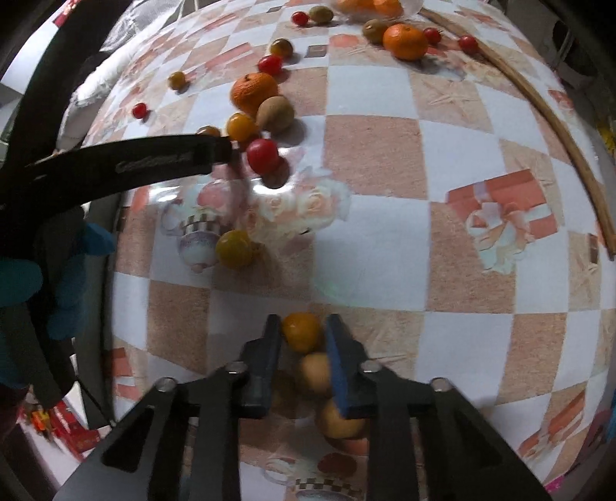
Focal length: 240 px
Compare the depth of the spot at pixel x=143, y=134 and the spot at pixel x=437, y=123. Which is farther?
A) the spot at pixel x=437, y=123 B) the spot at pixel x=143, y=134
B
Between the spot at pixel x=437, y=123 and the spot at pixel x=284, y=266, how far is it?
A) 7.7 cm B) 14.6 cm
B
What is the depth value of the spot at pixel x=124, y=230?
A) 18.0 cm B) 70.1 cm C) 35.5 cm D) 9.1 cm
A
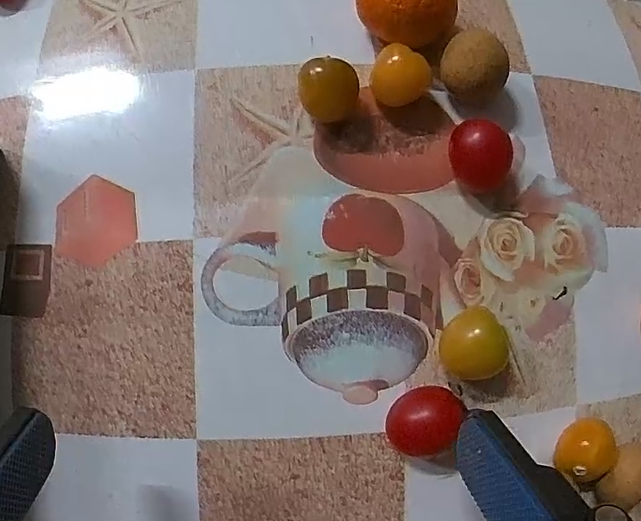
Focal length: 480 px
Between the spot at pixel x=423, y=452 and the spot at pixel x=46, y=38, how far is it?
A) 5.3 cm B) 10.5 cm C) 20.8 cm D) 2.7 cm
C
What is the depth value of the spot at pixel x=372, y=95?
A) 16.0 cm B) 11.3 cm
A
